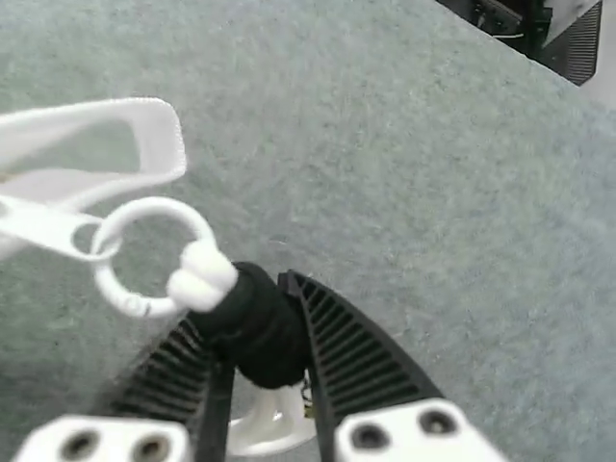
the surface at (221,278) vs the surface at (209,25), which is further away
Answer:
the surface at (209,25)
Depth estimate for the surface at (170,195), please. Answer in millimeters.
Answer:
roughly 297 mm
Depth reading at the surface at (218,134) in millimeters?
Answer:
roughly 321 mm
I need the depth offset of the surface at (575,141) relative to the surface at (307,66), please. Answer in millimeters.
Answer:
roughly 55 mm
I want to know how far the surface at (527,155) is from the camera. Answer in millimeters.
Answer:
roughly 395 mm
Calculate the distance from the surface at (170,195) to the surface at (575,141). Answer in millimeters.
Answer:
roughly 374 mm
